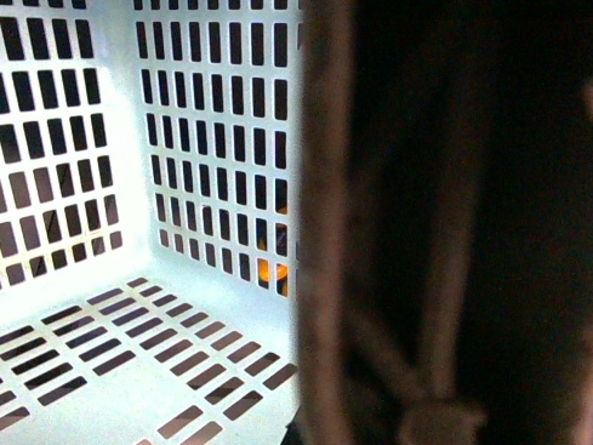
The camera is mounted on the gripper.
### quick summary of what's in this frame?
The inside of a white plastic basket with rows of slots, partly blocked by a dark, blurry brown object on the right, with a bit of orange showing through the slots.

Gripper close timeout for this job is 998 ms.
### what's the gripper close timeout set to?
The gripper close timeout is 998 ms.

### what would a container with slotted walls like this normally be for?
Holding or storing items

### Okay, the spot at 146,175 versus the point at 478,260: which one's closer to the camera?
the point at 478,260

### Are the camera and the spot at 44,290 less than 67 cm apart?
yes

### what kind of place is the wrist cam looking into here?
Inside a white slotted plastic basket

